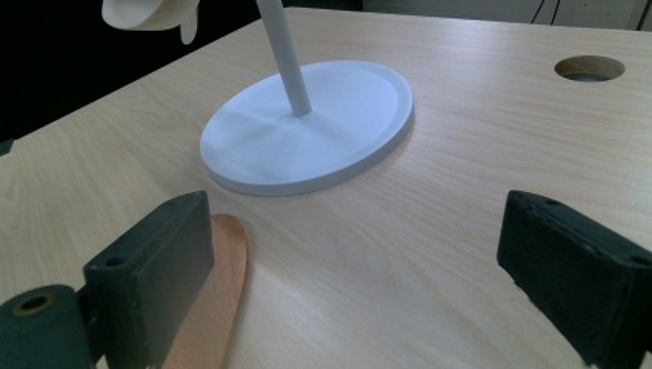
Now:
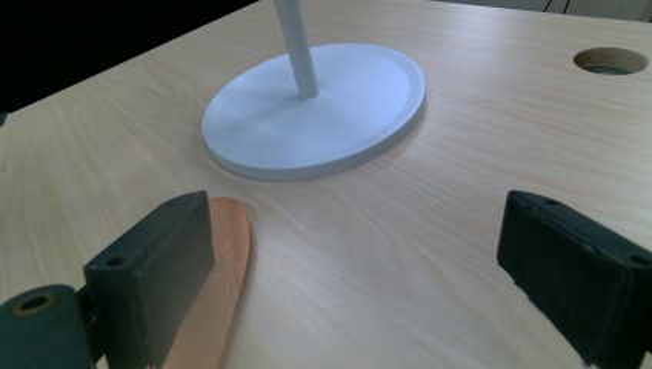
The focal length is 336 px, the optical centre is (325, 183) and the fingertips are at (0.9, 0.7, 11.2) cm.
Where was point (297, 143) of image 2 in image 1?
[291, 159]
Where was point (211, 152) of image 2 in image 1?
[209, 171]
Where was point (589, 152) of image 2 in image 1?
[571, 158]
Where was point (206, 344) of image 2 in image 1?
[206, 356]
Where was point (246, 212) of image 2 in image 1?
[243, 228]
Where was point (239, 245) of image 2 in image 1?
[236, 259]
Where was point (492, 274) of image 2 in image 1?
[479, 279]
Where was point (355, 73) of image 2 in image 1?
[346, 88]
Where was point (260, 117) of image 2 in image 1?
[256, 135]
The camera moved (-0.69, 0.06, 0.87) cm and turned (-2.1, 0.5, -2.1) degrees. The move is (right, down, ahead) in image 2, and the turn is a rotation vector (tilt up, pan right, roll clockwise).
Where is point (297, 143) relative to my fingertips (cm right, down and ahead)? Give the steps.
Same point in image 1: (291, 159)
Lens distortion: small
Without the rotation = (291, 159) rotated by (2.1, -0.5, 2.1) degrees = (289, 145)
Parallax in x = 289 - 297 = -8 px, too small to triangulate
Estimated depth ~ 26.0 cm
Right of the camera = (x - centre x) * depth / focal length = (297 - 325) * 26.0 / 336 = -2.2 cm
Down from the camera = (y - centre y) * depth / focal length = (143 - 183) * 26.0 / 336 = -3.1 cm
Offset = (right, down, depth) - fingertips = (-2.2, -3.1, 26.0) - (0.9, 0.7, 11.2) = (-3.1, -3.8, 14.8) cm
If I closed now, would that point be between the fingertips? no
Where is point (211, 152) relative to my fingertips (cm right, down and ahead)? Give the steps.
Same point in image 1: (209, 171)
Lens distortion: small
Without the rotation = (209, 171) rotated by (2.1, -0.5, 2.1) degrees = (206, 154)
Parallax in x = 206 - 211 = -5 px, too small to triangulate
Estimated depth ~ 28.0 cm
Right of the camera = (x - centre x) * depth / focal length = (211 - 325) * 28.0 / 336 = -9.5 cm
Down from the camera = (y - centre y) * depth / focal length = (152 - 183) * 28.0 / 336 = -2.6 cm
Offset = (right, down, depth) - fingertips = (-9.5, -2.6, 28.0) - (0.9, 0.7, 11.2) = (-10.4, -3.3, 16.8) cm
If I closed now, would that point be between the fingertips? no
